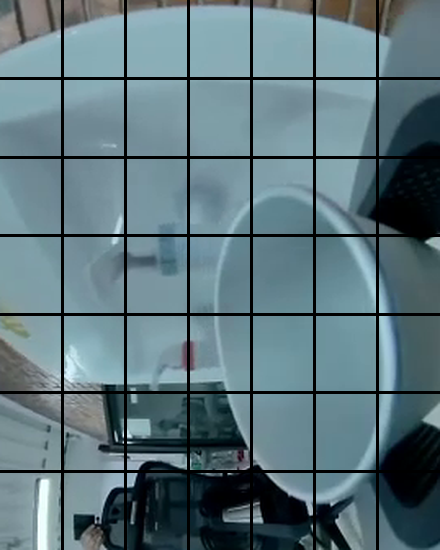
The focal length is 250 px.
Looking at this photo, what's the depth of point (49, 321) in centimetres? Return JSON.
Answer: {"estimate_cm": 15.7}
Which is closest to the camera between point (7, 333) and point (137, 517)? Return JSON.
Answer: {"estimate": "point (7, 333)"}
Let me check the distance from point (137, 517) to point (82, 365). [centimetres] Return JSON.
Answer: {"estimate_cm": 89.0}
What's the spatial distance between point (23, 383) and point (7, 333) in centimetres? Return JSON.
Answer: {"estimate_cm": 167.4}
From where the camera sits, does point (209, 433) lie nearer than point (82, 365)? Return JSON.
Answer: {"estimate": false}
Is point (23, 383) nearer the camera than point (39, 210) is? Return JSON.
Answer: {"estimate": false}
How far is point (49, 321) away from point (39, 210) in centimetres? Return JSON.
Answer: {"estimate_cm": 9.2}
